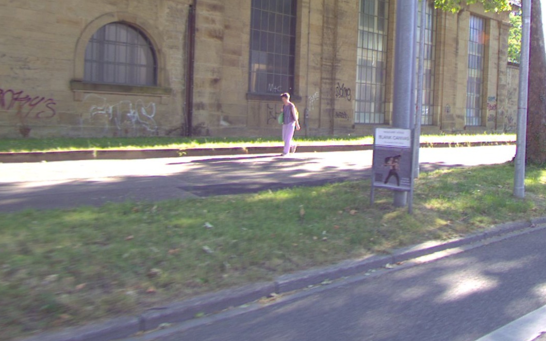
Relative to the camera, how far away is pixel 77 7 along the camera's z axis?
1420 centimetres

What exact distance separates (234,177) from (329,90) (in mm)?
11411

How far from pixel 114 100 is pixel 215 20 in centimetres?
424

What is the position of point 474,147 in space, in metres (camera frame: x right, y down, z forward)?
(8.13, -0.89, 20.26)

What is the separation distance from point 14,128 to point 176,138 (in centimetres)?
411

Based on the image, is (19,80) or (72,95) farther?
(72,95)

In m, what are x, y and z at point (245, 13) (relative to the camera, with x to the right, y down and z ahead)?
(-0.98, -5.32, 17.66)

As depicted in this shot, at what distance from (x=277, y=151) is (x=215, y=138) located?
183cm

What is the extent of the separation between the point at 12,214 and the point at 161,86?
1027 cm

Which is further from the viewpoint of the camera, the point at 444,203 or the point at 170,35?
the point at 170,35

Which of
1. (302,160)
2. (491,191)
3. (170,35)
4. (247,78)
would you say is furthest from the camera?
(247,78)

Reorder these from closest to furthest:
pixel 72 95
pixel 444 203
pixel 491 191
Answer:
1. pixel 444 203
2. pixel 491 191
3. pixel 72 95

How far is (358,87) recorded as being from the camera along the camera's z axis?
22277 mm

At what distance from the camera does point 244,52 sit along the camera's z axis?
58.5 feet

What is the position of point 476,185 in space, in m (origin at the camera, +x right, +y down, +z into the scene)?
(3.95, 0.28, 9.80)

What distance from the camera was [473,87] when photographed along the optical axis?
28.6 m

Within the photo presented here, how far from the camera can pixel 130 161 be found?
11.5 metres

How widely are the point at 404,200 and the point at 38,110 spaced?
10.5 meters

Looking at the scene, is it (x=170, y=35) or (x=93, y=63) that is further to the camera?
(x=170, y=35)

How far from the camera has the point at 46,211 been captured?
6452 millimetres

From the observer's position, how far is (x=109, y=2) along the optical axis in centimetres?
1473

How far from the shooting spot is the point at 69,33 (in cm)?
1415

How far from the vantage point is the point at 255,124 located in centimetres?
1845
